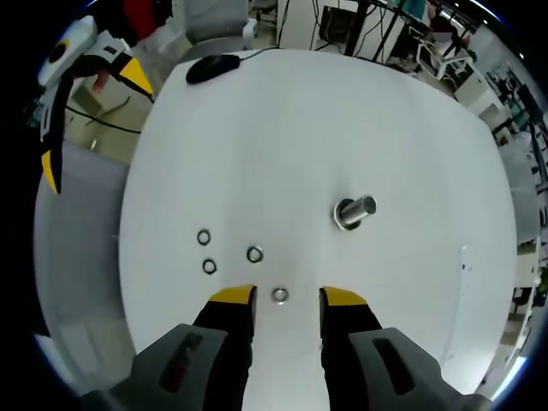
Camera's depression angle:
76°
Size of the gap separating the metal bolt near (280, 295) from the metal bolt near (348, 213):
90 millimeters
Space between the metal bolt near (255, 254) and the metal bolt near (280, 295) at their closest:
36 millimeters
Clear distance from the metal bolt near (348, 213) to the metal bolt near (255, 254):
86 millimeters
